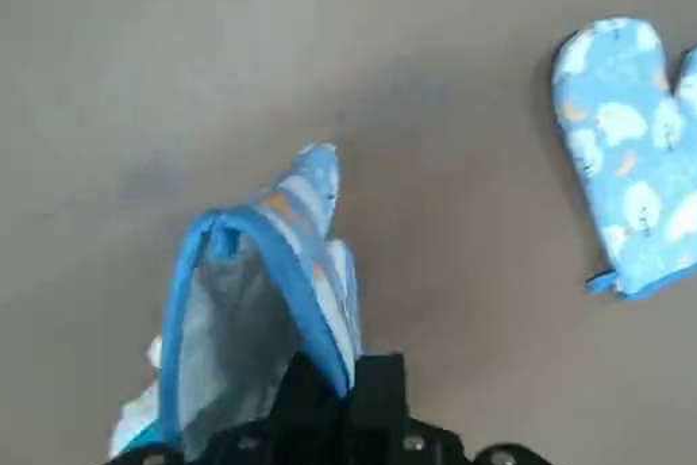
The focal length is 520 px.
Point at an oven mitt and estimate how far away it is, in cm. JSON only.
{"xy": [643, 142], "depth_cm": 47.2}
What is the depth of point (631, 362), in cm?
55.3
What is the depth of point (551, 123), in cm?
47.0
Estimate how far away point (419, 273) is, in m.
0.477
